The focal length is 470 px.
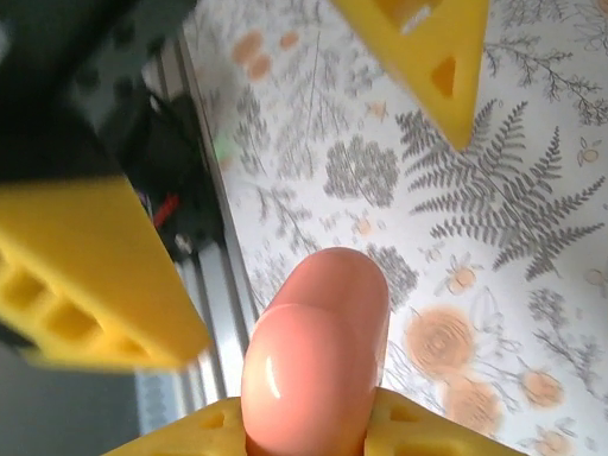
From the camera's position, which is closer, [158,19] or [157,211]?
[158,19]

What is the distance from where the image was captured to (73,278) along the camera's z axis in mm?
95

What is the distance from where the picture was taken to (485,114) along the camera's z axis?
31.6 cm

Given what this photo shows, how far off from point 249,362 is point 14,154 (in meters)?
0.072

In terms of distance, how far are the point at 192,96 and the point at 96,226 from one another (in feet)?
1.421

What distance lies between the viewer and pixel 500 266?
0.895 ft

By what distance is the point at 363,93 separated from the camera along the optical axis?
380 mm

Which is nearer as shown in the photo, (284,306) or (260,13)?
(284,306)

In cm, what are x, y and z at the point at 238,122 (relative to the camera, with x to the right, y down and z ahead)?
(-6.3, -10.1, 44.8)

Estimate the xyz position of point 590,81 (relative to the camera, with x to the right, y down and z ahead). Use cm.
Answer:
(17.6, -9.0, 28.8)

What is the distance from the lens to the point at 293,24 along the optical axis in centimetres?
46.2

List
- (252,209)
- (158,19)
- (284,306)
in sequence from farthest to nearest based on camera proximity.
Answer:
(252,209), (158,19), (284,306)

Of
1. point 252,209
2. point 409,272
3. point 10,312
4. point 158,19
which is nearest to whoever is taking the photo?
point 10,312

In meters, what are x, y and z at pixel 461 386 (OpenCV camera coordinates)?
(0.089, 0.089, 0.258)

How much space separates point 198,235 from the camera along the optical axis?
0.402m

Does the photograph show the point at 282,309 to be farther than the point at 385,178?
No

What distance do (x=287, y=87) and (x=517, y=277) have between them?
0.266m

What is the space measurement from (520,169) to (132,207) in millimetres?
251

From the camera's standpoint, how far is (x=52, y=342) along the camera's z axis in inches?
3.97

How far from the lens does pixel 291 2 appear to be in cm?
47.7

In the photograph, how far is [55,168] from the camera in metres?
0.104

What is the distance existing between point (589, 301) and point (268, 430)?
0.235 meters
